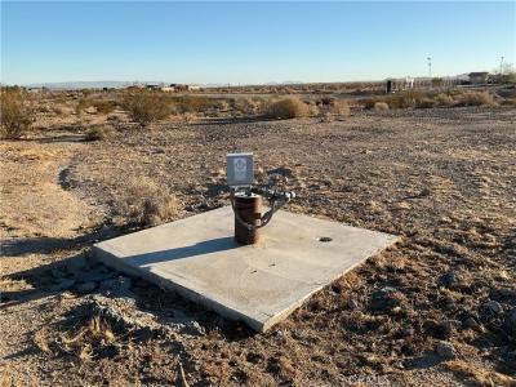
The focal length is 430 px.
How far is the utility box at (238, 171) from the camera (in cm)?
363.0
